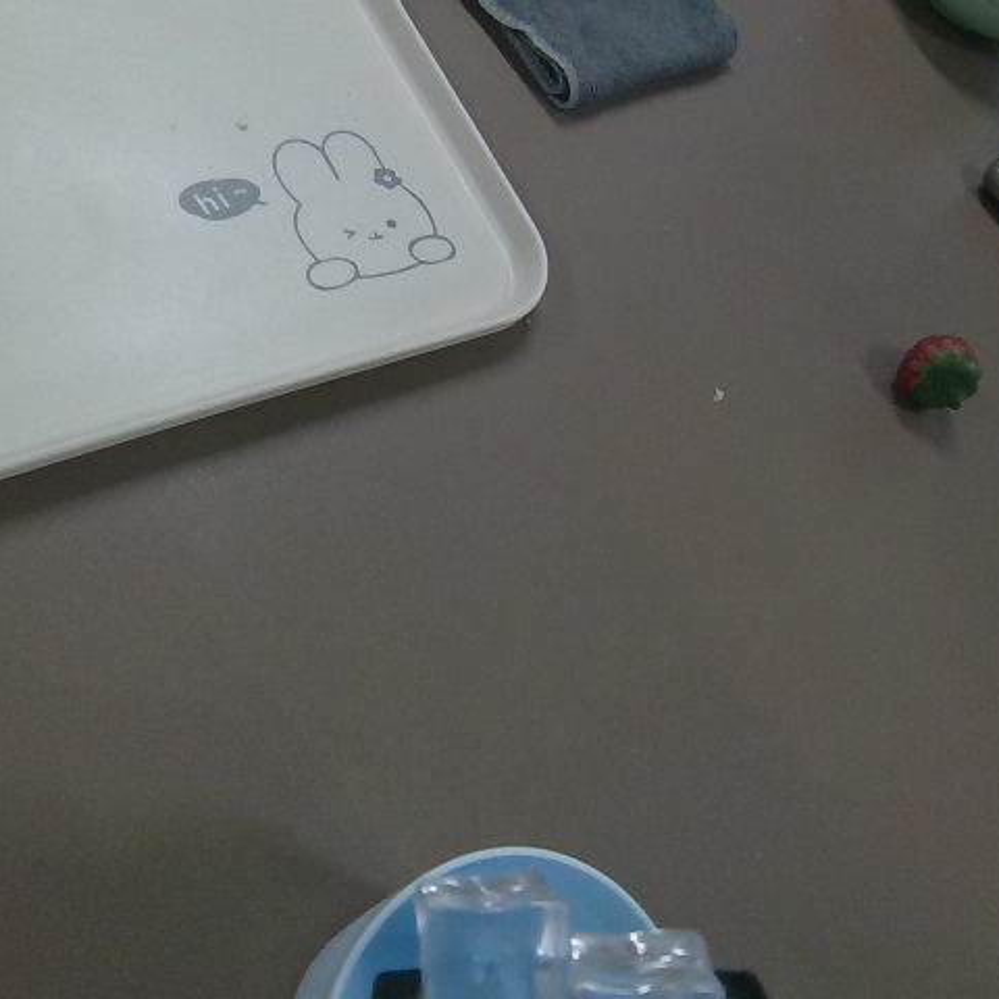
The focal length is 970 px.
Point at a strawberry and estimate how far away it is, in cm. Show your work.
Position in the image: (939, 373)
Opposite edges: (938, 336), (938, 406)
Apparent span = 406 - 336 = 70 px
Physical span: about 3.0 cm
Distance from the camera = focal length * physical span / apparent span = 970 * 3.0 / 70 = 41.6 cm
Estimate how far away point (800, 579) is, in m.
0.36
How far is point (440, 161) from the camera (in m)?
0.37
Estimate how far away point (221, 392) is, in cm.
30.0
